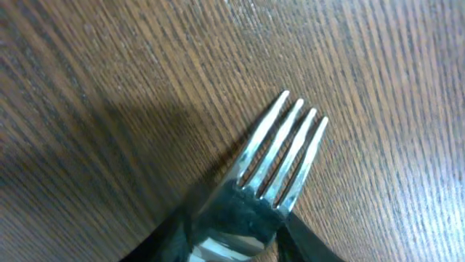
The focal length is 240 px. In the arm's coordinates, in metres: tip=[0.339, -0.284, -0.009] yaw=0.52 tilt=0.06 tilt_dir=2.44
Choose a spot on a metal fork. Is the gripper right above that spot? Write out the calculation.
Metal fork: pixel (237, 220)
Where the gripper would land: (229, 216)
Gap right in the picture ≈ 0.003 m
Gap up in the picture ≈ 0.009 m
Picture right, in the arm's axes = (cos(yaw), sin(yaw)) = (cos(0.52), sin(0.52)) = (0.868, 0.497)
Picture up, in the arm's axes = (-sin(yaw), cos(yaw)) = (-0.497, 0.868)
Move = gap right · picture right + gap up · picture up = 0.003 · (0.868, 0.497) + 0.009 · (-0.497, 0.868) = (-0.002, 0.009) m
New position = tip + move = (0.339, -0.284) + (-0.002, 0.009) = (0.337, -0.275) m
Length of the move = √((-0.002)² + 0.009²) = 0.009 m
Lined up (within 0.02 m)? 0.009 < 0.02, so yes
